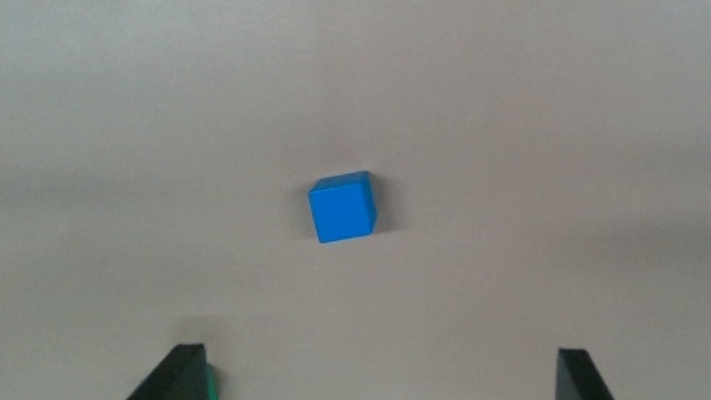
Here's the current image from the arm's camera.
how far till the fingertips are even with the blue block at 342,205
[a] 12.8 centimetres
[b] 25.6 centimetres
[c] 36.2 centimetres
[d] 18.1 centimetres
c
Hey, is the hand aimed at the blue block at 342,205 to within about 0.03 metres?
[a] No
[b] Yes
a
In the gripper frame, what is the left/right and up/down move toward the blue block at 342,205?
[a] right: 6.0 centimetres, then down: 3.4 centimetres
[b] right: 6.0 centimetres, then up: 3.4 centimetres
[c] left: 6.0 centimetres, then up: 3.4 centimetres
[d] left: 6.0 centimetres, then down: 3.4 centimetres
d
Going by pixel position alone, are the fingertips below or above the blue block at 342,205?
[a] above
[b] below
b
